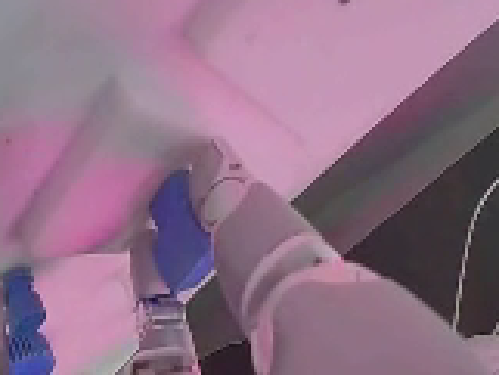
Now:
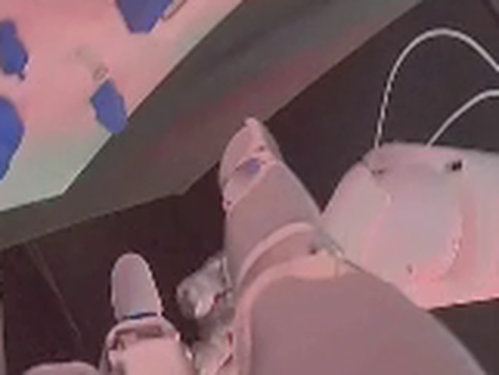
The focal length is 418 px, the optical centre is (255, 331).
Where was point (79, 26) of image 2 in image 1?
[114, 252]
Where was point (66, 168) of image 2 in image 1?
[114, 362]
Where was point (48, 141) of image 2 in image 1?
[89, 348]
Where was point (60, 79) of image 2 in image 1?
[98, 299]
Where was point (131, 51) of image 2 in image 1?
hidden
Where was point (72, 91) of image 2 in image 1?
[114, 306]
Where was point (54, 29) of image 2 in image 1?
[83, 261]
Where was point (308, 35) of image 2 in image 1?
[374, 197]
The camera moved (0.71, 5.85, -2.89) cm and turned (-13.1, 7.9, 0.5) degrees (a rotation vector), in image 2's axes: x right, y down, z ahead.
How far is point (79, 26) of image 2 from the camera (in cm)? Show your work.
Same point in image 1: (114, 252)
Lens distortion: too large to triangulate
Estimated depth ≈ 17.2 cm
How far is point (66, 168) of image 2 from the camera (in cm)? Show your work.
Same point in image 1: (114, 362)
Lens distortion: too large to triangulate
Estimated depth ≈ 31.1 cm
